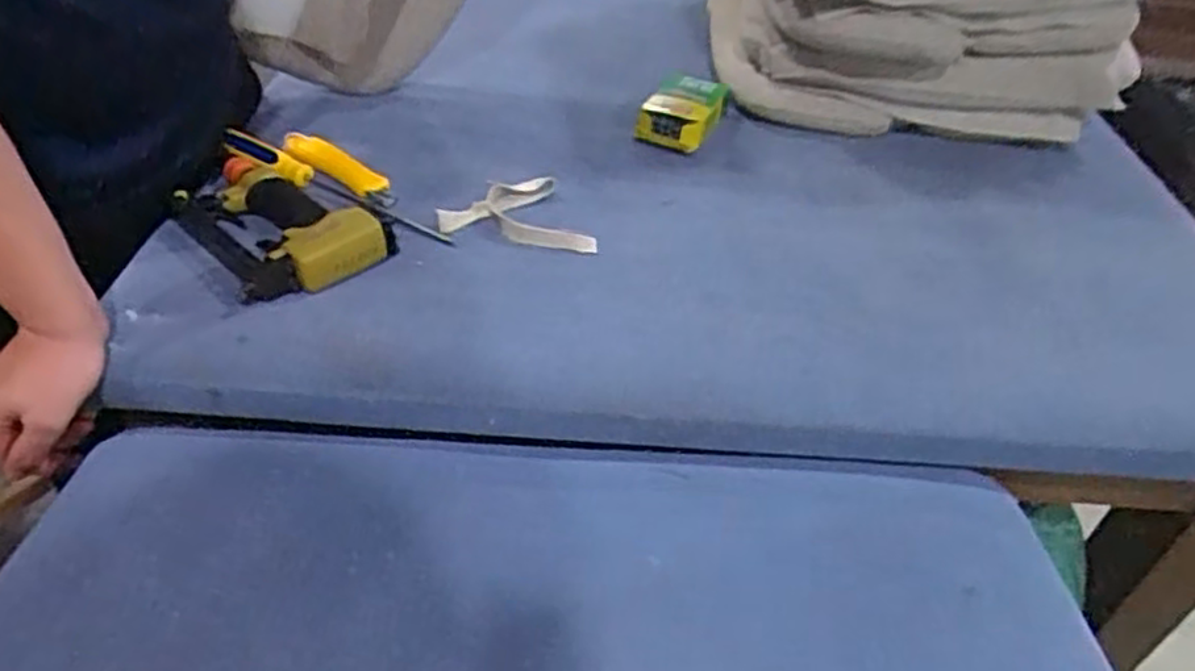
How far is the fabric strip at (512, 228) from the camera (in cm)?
82.3
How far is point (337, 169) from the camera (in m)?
0.834
